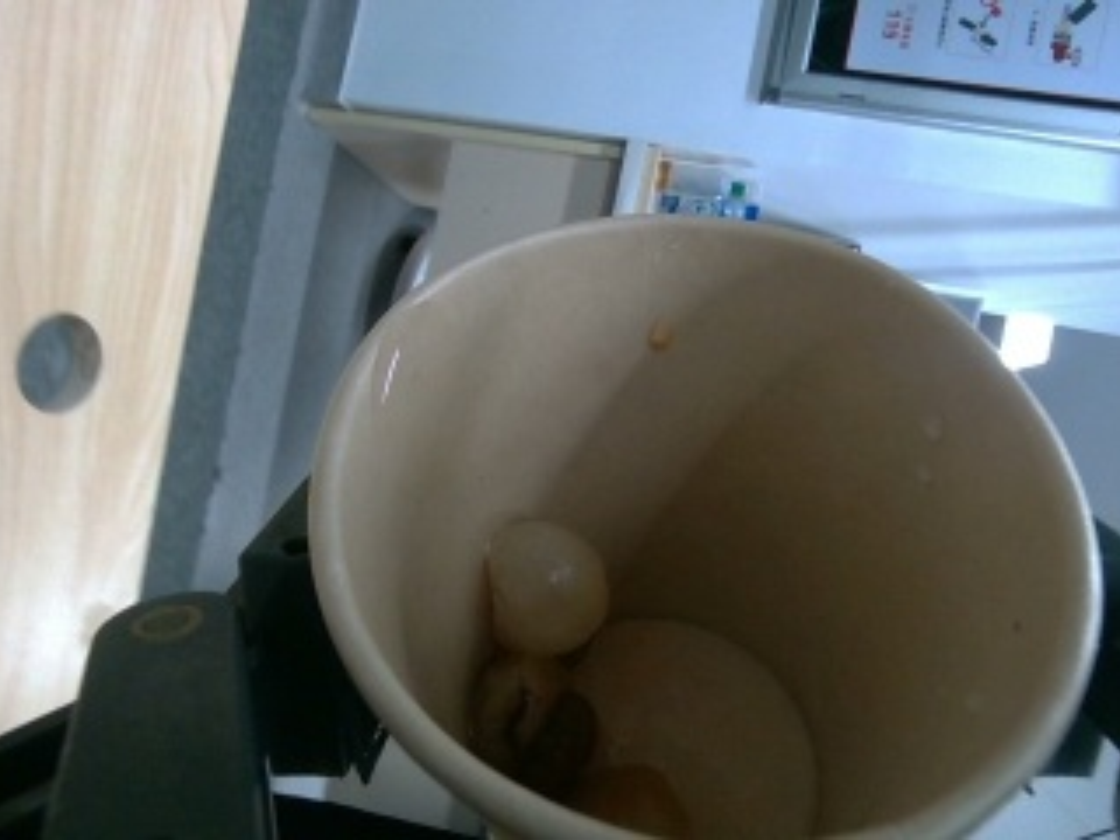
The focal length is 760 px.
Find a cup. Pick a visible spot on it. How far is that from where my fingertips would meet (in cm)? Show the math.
Where the fingertips would meet: at (649, 464), depth ≈ 11.2 cm
Cup: at (670, 383), depth ≈ 11.4 cm
Forward = object depth − fingertip depth = 11.4 − 11.2 = 0.2 cm
Right of the fingertips ≈ 0.3 cm
Down from the fingertips ≈ -1.2 cm
Distance = √(forward² + right² + down²) = √(0.2² + 0.3² + (-1.2)²) = 1.3 cm
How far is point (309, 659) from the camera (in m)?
0.074
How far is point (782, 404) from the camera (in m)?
0.108
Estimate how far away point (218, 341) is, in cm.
142.5
